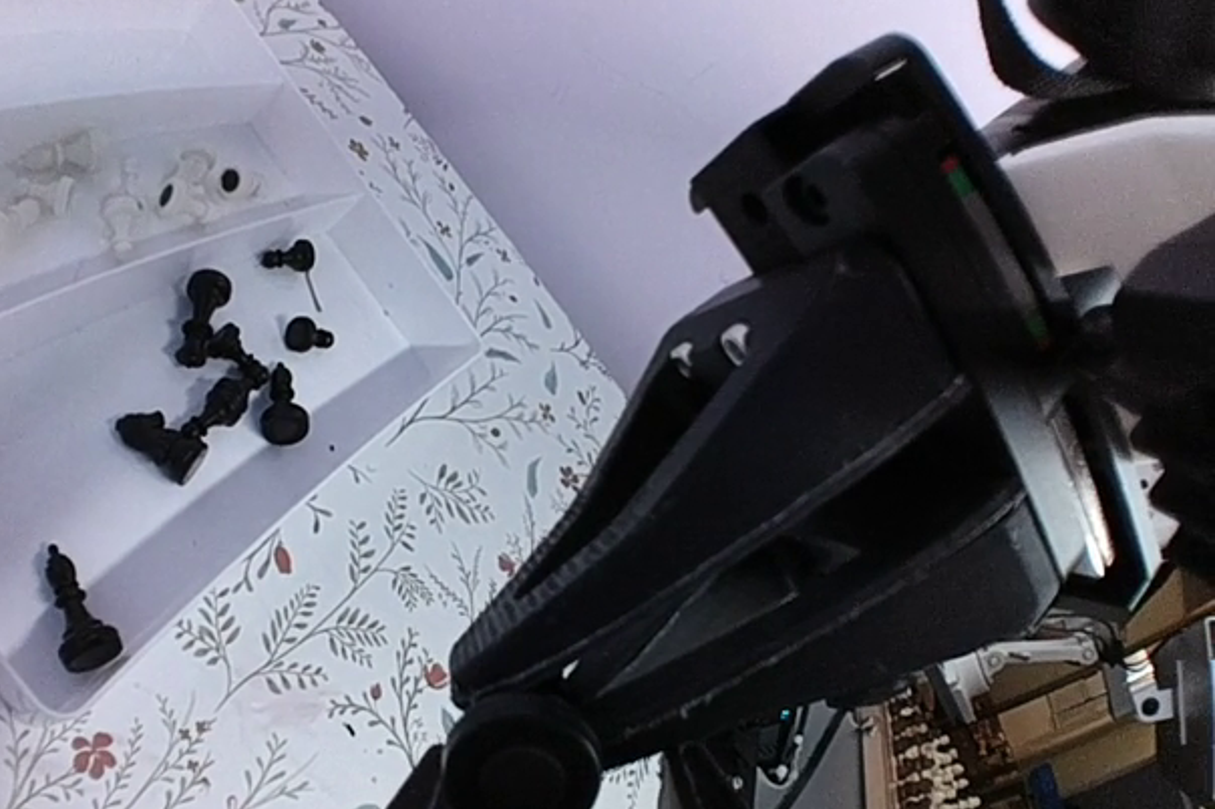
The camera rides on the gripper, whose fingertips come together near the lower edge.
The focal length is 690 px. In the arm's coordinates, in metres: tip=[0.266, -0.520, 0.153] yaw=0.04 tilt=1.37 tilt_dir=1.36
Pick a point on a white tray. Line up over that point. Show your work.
White tray: at (29, 435)
Where the gripper would land: (567, 771)
Gap right in the picture ≈ -0.097 m
Gap up in the picture ≈ 0.088 m
Picture right, in the arm's axes = (cos(yaw), sin(yaw)) = (cos(0.04), sin(0.04)) = (0.999, 0.040)
Picture up, in the arm's axes = (-sin(yaw), cos(yaw)) = (-0.040, 0.999)
Move = gap right × picture right + gap up × picture up = -0.097 × (0.999, 0.040) + 0.088 × (-0.040, 0.999) = (-0.100, 0.084) m
New position = tip + move = (0.266, -0.520) + (-0.100, 0.084) = (0.166, -0.436) m
Distance to move = √((-0.100)² + 0.084²) = 0.131 m
Already lined up (within 0.02 m)? 0.131 ≥ 0.02, so no
